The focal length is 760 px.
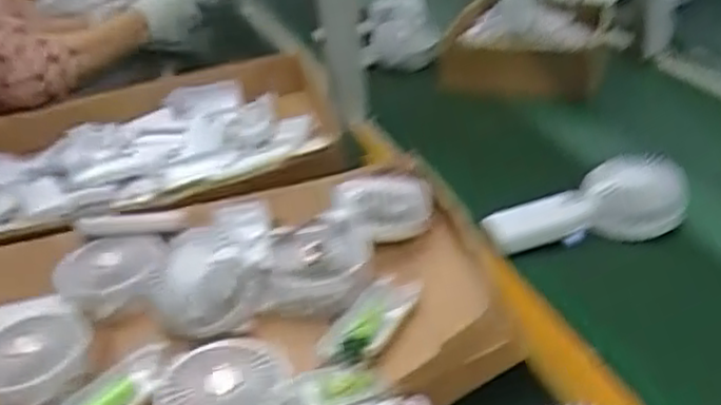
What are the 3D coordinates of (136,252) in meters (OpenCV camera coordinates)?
(-0.206, 0.046, 0.699)

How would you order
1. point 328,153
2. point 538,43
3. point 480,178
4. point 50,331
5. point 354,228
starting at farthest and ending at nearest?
1. point 480,178
2. point 538,43
3. point 328,153
4. point 354,228
5. point 50,331

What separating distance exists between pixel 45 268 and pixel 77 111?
0.384 meters

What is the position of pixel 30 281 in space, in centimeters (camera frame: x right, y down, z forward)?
(-31.2, 7.4, 72.0)

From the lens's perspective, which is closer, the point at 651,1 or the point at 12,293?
the point at 12,293

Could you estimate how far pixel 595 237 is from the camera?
2.346 feet

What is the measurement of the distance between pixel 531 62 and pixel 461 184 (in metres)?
0.216

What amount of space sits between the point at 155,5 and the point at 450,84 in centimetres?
50.8

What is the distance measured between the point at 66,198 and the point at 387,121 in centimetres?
52.9

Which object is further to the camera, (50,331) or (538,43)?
(538,43)

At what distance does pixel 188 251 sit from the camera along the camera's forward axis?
2.076ft

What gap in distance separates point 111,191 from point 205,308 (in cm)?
24.0

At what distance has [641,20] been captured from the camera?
1.149 m

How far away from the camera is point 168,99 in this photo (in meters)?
1.044

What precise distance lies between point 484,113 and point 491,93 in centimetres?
3.1

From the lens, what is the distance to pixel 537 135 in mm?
1094

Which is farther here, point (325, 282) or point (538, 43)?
point (538, 43)

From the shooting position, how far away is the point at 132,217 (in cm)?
74.6

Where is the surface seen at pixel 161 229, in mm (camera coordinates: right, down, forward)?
(-189, 26, 725)

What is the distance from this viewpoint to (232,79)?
3.384 ft

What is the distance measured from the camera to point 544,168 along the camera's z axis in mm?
1107

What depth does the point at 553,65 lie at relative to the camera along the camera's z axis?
3.412ft

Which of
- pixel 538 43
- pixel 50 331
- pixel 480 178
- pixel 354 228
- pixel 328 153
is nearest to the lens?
pixel 50 331
